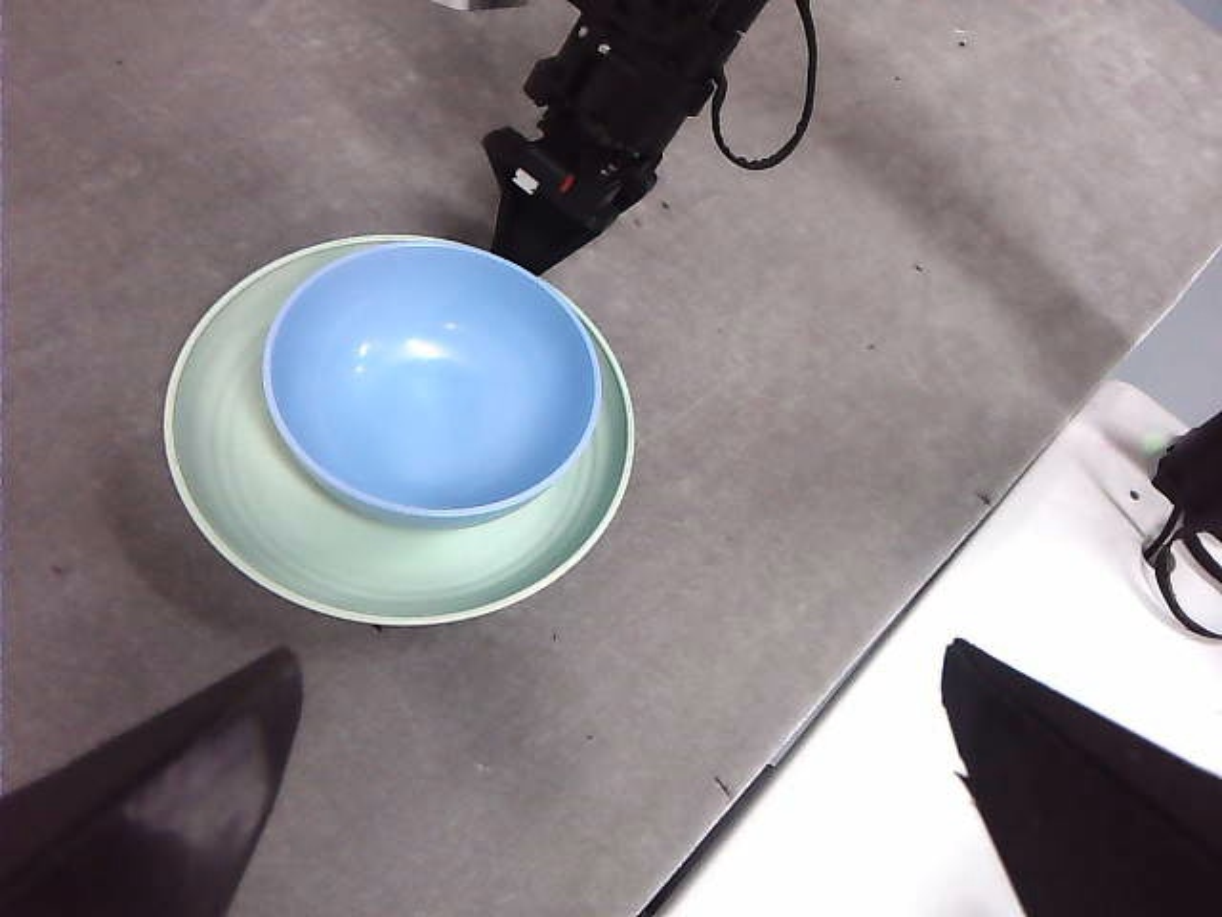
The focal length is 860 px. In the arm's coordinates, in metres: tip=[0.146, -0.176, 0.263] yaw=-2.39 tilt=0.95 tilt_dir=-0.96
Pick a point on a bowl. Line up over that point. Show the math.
Bowl: pixel (428, 373)
Spot straight below the gripper: (498, 894)
Offset right in the picture ~ -0.051 m
Offset up in the picture ~ 0.209 m
Picture right, in the arm's axes = (cos(yaw), sin(yaw)) = (cos(-2.39), sin(-2.39)) = (-0.731, -0.683)
Picture up, in the arm's axes = (-sin(yaw), cos(yaw)) = (0.683, -0.731)
Move = offset right * picture right + offset up * picture up = -0.051 * (-0.731, -0.683) + 0.209 * (0.683, -0.731) = (0.180, -0.118) m
New position = tip + move = (0.146, -0.176) + (0.180, -0.118) = (0.326, -0.294) m
Length of the move = sqrt(0.180**2 + (-0.118)**2) = 0.215 m
Lined up before moving (within 0.02 m)? 0.215 >= 0.02, so no
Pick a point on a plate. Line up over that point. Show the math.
Plate: pixel (251, 516)
Spot straight below the gripper: (498, 894)
Offset right in the picture ~ -0.109 m
Offset up in the picture ~ 0.126 m
Picture right, in the arm's axes = (cos(yaw), sin(yaw)) = (cos(-2.39), sin(-2.39)) = (-0.731, -0.683)
Picture up, in the arm's axes = (-sin(yaw), cos(yaw)) = (0.683, -0.731)
Move = offset right * picture right + offset up * picture up = -0.109 * (-0.731, -0.683) + 0.126 * (0.683, -0.731) = (0.166, -0.018) m
New position = tip + move = (0.146, -0.176) + (0.166, -0.018) = (0.312, -0.194) m
Length of the move = sqrt(0.166**2 + (-0.018)**2) = 0.167 m
Lined up before moving (within 0.02 m)? 0.167 >= 0.02, so no
